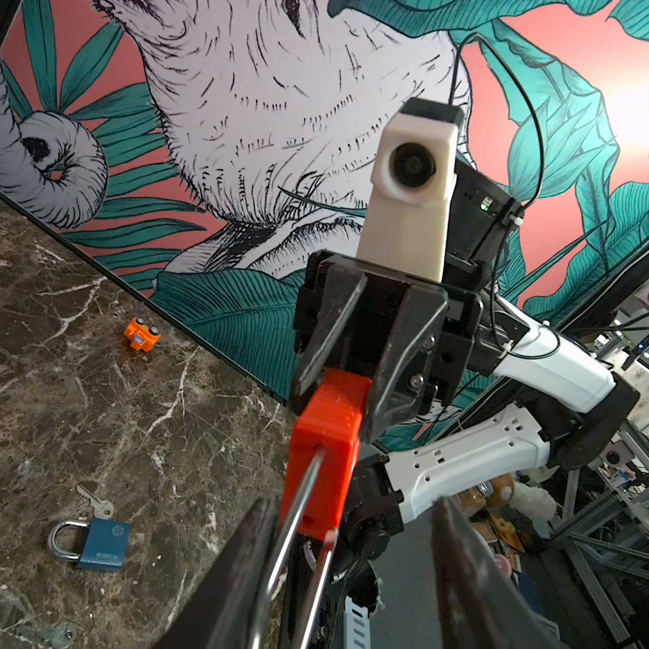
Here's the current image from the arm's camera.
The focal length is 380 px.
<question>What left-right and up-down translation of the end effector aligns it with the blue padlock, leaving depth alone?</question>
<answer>0.213 meters to the left, 0.243 meters down</answer>
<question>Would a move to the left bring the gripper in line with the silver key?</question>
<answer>yep</answer>
